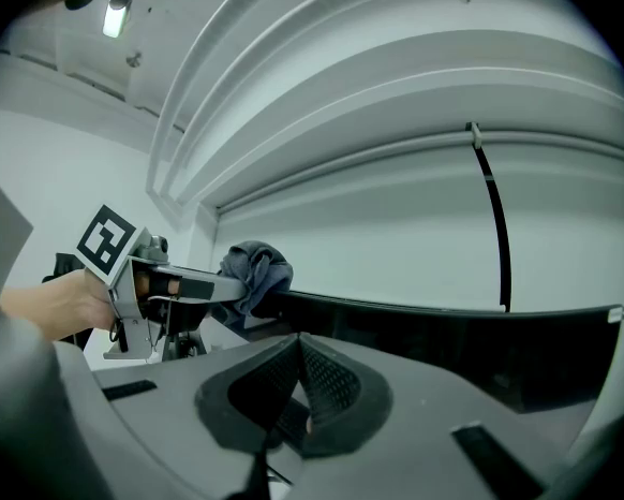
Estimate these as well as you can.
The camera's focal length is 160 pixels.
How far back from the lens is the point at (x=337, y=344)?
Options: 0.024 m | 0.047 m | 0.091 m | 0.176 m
0.091 m

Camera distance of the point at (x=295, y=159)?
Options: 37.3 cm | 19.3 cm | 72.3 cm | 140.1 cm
72.3 cm

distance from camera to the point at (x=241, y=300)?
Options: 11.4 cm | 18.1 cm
18.1 cm

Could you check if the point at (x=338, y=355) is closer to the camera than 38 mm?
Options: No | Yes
No

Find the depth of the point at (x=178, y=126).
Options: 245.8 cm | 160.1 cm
160.1 cm

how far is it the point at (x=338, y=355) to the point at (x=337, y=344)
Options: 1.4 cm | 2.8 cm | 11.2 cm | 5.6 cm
1.4 cm

